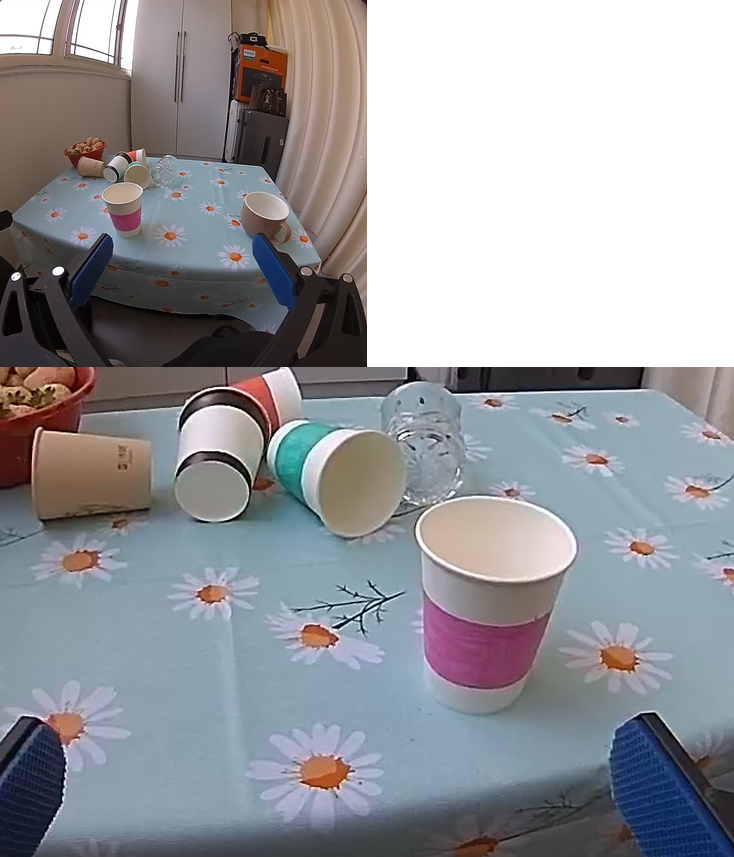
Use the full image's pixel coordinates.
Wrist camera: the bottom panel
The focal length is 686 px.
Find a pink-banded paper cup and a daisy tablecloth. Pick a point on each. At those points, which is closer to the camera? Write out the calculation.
Pink-banded paper cup: pixel (492, 608), depth ≈ 29.2 cm
Daisy tablecloth: pixel (229, 680), depth ≈ 35.4 cm
Compare the depths: 29.2 < 35.4
Answer: pink-banded paper cup
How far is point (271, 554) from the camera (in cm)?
45.9
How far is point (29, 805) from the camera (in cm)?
9.0
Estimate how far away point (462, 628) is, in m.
0.304
